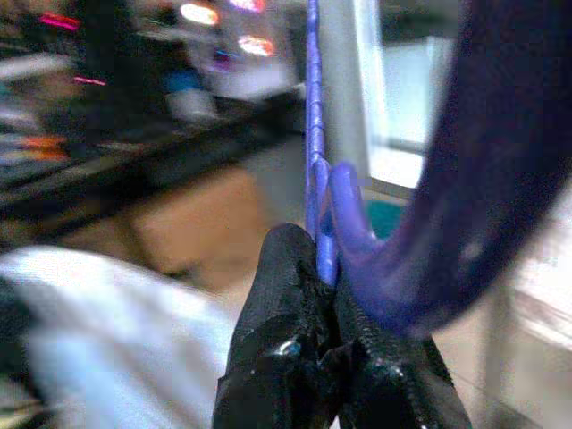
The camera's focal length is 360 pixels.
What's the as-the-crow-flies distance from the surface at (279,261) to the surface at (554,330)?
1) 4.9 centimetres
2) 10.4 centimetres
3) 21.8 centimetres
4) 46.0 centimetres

4)

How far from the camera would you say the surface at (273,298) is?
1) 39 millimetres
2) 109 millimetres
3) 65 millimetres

3)

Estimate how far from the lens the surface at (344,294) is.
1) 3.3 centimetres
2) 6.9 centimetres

2)

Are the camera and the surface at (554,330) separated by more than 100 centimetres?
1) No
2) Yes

1)

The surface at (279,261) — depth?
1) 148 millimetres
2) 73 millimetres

2)

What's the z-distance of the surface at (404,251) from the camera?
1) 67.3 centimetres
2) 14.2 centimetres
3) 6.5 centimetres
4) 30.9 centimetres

3)

